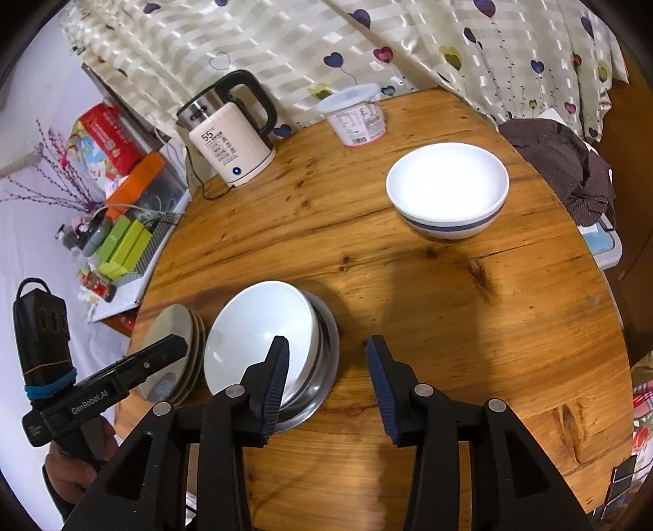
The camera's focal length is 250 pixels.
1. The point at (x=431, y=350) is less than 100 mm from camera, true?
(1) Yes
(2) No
(2)
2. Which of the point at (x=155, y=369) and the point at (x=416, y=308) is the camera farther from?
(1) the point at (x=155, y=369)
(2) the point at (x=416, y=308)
(2)
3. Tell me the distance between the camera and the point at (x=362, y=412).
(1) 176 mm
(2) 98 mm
(1)
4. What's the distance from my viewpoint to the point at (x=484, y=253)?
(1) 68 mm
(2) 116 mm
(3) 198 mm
(3)
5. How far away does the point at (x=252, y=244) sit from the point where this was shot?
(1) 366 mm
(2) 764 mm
(1)
